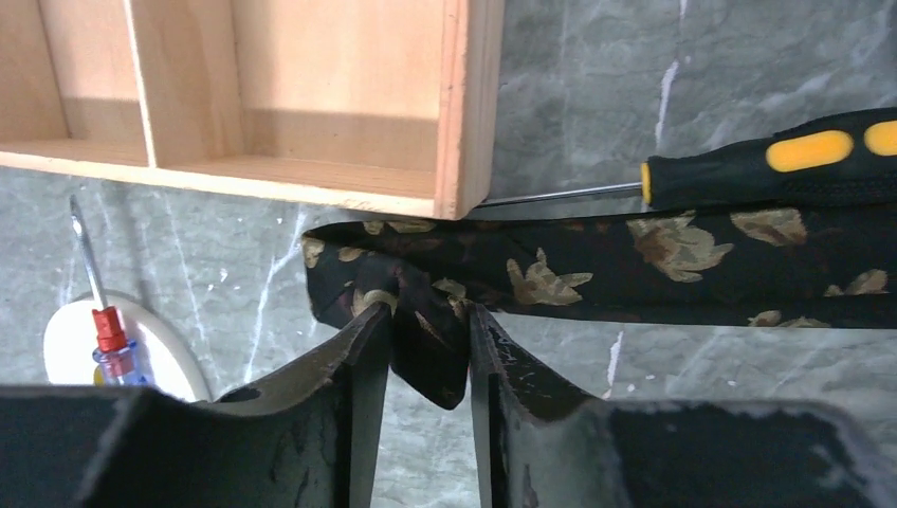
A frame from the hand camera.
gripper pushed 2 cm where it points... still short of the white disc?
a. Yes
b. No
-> a.
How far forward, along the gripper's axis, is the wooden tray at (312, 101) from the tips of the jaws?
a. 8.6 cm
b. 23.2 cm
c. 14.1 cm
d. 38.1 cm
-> a.
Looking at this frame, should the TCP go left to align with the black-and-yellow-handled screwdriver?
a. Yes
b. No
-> b.
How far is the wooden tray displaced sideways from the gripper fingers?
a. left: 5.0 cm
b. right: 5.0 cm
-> a.
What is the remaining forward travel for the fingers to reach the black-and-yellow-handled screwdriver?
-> 1.9 cm
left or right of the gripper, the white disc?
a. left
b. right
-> a.
